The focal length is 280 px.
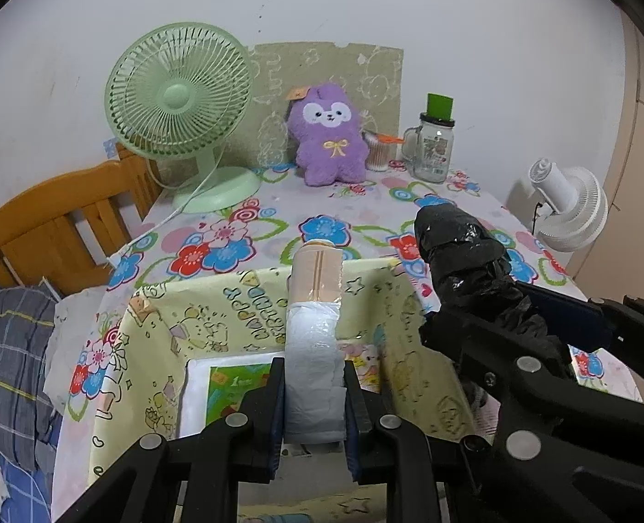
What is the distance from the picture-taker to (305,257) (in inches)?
5.06

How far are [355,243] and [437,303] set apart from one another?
13.6cm

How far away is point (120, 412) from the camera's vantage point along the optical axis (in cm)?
11.3

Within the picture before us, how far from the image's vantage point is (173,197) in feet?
1.67

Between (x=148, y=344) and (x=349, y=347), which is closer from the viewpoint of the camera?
(x=148, y=344)

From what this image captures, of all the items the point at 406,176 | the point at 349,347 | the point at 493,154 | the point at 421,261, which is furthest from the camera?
the point at 493,154

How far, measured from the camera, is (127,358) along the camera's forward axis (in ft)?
0.46

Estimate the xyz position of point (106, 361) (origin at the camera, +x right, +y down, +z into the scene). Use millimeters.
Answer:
(-233, 101, 226)

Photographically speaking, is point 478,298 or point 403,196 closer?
point 478,298

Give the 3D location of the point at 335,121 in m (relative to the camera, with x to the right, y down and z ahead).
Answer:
(0.027, -0.261, 0.480)

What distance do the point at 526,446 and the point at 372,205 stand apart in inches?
17.48

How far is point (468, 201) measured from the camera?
491 millimetres

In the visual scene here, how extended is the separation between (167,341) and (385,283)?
17.2 centimetres

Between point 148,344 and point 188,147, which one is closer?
point 148,344

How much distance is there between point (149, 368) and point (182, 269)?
0.663 feet

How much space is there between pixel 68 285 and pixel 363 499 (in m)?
0.96

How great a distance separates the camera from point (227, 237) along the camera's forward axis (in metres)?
0.39

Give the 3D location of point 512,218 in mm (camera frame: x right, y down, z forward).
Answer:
(370, -95, 459)

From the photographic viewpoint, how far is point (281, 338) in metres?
0.22

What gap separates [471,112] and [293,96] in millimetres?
455

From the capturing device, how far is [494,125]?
2.009 ft

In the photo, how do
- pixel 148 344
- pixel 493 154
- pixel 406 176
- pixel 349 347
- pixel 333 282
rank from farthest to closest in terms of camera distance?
pixel 493 154, pixel 406 176, pixel 349 347, pixel 148 344, pixel 333 282

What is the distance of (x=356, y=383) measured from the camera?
95 mm
